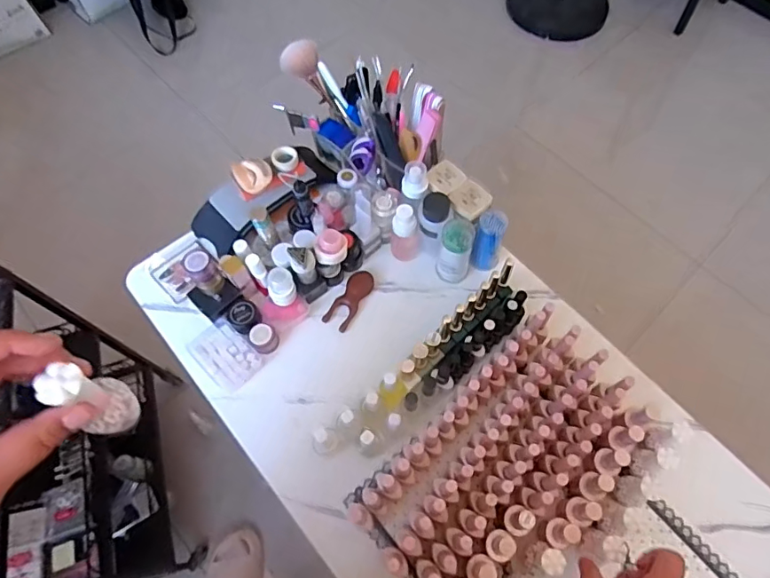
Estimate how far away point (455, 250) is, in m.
0.684
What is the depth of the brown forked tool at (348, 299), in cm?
71.5
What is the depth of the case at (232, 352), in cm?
67.2
